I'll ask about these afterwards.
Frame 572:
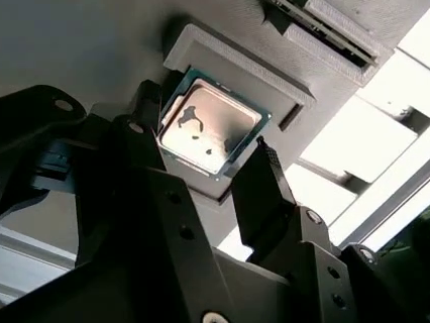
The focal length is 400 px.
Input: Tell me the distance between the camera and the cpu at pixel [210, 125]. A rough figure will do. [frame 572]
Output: Approx. 15 centimetres
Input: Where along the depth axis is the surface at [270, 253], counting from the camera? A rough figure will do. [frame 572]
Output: Approx. 12 centimetres
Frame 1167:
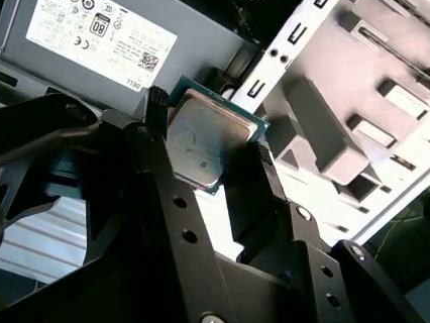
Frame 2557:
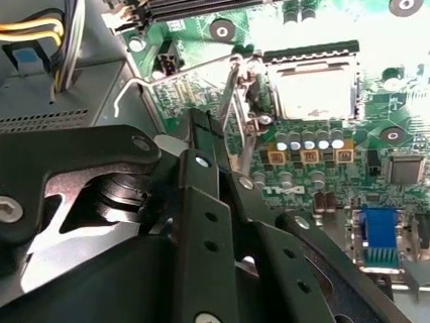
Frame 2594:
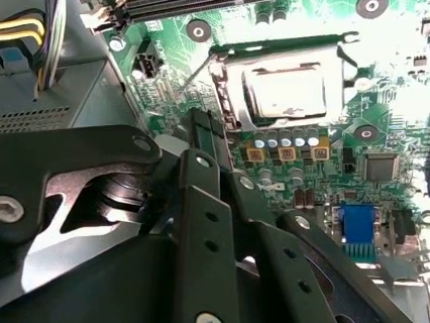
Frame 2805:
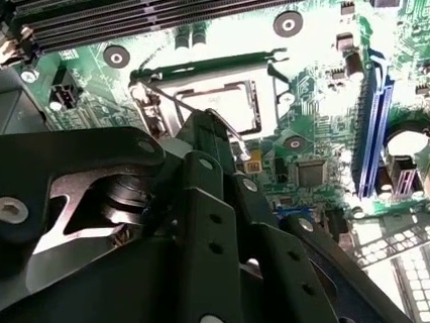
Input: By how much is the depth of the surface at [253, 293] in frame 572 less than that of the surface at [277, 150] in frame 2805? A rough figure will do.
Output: 15 centimetres
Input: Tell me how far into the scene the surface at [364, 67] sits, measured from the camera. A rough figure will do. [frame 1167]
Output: Approx. 42 centimetres
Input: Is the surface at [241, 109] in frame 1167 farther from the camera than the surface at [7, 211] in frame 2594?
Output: Yes
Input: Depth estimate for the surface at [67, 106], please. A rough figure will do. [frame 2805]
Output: Approx. 19 centimetres
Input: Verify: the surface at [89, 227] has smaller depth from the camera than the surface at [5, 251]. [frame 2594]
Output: No
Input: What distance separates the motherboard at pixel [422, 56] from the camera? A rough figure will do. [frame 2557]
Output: Approx. 18 centimetres
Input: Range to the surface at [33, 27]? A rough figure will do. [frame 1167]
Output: Approx. 22 centimetres
